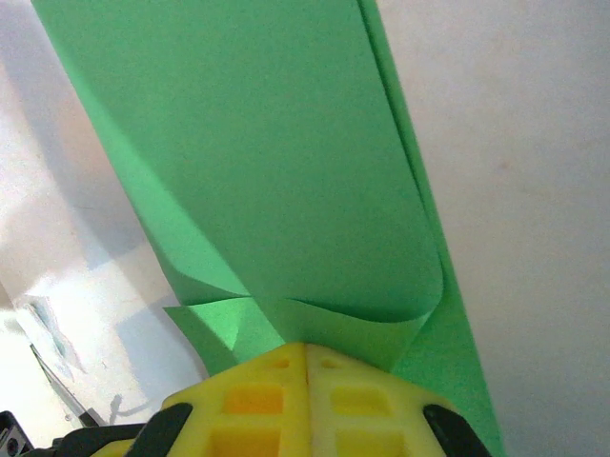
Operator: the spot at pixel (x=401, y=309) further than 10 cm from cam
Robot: No.
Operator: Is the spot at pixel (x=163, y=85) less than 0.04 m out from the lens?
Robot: No.
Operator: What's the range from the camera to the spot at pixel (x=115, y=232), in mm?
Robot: 147 mm.
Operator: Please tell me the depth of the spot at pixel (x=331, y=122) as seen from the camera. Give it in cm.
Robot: 6.1 cm.
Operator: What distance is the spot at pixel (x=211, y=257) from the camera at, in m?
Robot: 0.104 m.
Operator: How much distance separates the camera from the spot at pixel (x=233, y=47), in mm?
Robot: 67 mm.
